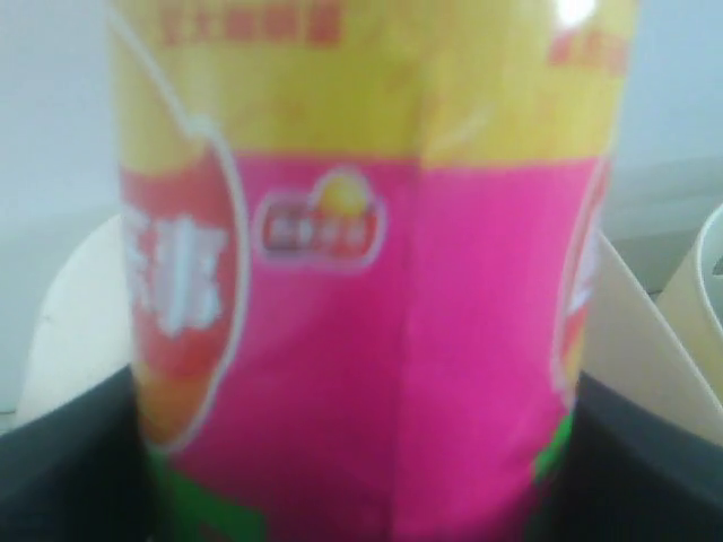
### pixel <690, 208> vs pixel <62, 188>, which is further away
Pixel <690, 208>

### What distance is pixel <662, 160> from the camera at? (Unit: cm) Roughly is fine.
25 centimeters

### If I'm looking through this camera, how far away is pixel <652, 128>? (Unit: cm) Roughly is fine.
24 centimeters

